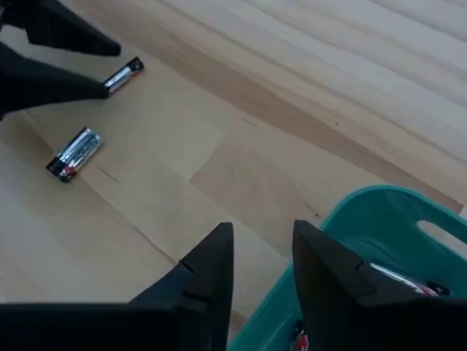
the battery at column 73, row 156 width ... 0.8 in
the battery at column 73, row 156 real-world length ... 1.7 in
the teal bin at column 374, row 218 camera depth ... 6.7 in
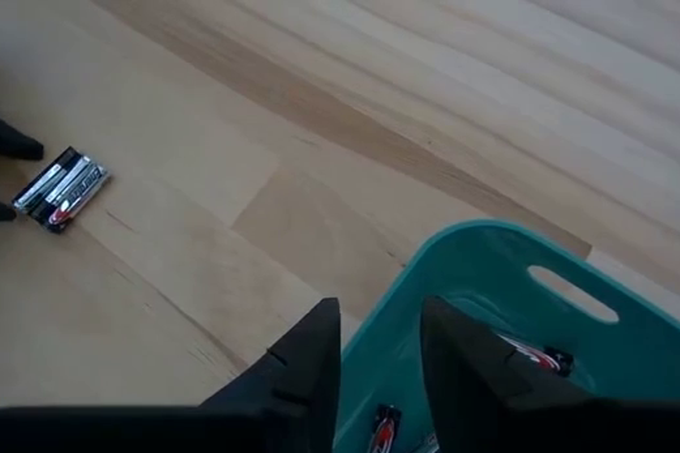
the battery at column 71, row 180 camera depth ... 9.0 in
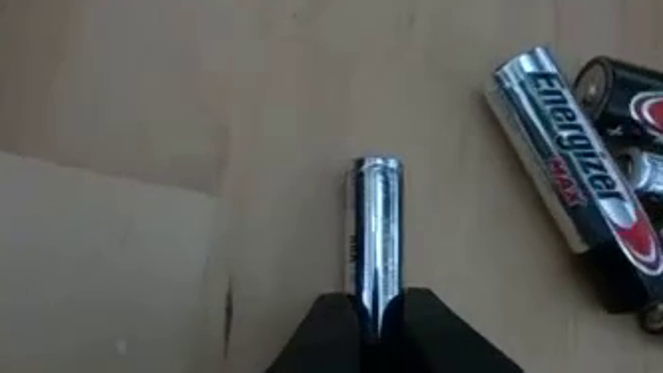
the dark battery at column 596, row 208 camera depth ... 4.3 in
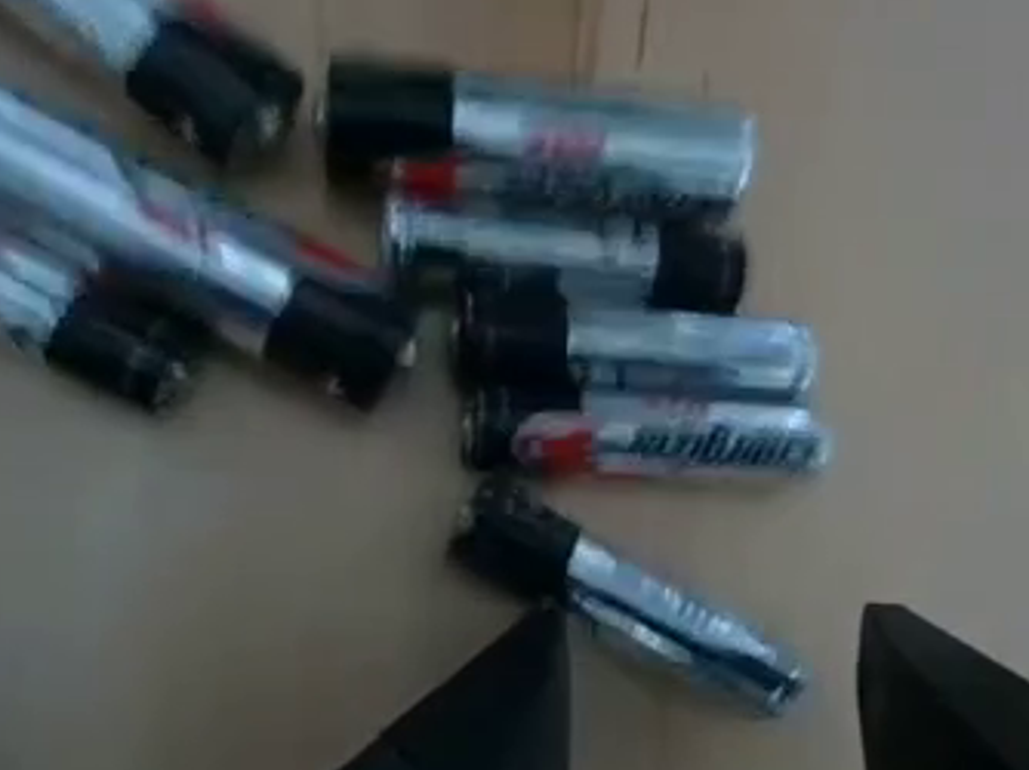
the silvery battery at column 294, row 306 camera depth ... 4.1 in
